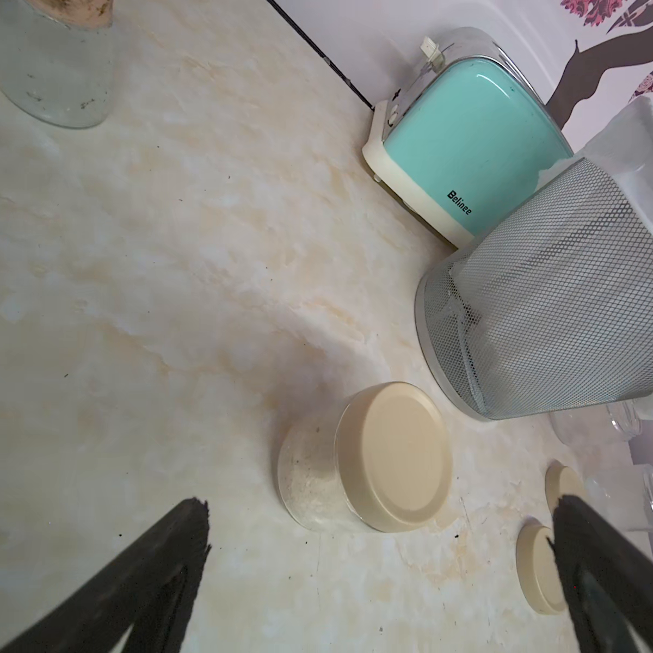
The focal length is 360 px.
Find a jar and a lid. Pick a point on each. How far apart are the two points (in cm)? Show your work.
Jar: pixel (363, 470), depth ≈ 19.6 cm
Lid: pixel (392, 441), depth ≈ 21.4 cm
Offset across the image ≈ 1.9 cm
Depth offset = 21.4 - 19.6 = 1.8 cm
Distance = sqrt(offset across the image^2 + depth offset^2) = sqrt(1.9^2 + 1.8^2) = 2.6 cm
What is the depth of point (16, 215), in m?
0.227
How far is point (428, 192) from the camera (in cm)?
48.5
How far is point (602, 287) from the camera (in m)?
0.306
